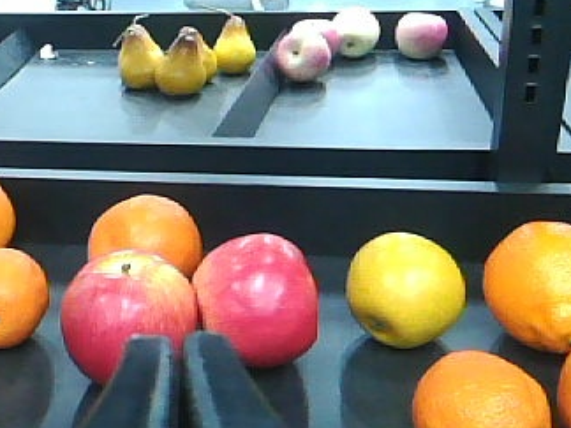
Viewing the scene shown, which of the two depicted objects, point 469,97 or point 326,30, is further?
point 326,30

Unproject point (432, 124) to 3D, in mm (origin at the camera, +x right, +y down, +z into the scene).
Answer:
(185, -115, 1146)

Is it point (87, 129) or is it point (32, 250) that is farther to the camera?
point (87, 129)

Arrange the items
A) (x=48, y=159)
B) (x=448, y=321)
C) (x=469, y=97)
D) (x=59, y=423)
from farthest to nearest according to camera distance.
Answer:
1. (x=469, y=97)
2. (x=48, y=159)
3. (x=448, y=321)
4. (x=59, y=423)

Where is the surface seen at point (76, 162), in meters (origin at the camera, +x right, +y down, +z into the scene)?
(-0.215, -0.052, 0.885)

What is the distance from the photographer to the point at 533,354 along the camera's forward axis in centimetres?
65.7

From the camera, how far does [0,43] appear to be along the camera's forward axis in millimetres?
1388

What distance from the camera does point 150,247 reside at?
0.66 meters

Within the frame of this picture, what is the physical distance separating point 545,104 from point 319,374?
0.32 metres

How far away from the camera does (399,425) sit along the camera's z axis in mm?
574

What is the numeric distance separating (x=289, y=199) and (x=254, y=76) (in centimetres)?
49.3

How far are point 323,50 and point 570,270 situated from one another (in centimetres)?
73.6

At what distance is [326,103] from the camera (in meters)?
1.23

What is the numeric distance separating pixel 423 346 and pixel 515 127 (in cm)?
23.0

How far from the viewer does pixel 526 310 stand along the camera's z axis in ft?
2.07

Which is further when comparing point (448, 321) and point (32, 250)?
point (32, 250)

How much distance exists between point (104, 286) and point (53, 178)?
249mm

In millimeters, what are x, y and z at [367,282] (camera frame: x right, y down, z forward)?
(57, 49, 636)

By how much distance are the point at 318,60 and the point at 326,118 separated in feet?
0.52

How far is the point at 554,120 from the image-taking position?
0.79 metres

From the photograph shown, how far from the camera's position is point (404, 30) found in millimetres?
1427

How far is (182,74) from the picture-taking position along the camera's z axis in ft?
4.06

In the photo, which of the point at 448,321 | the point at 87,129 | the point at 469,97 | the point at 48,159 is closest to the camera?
the point at 448,321
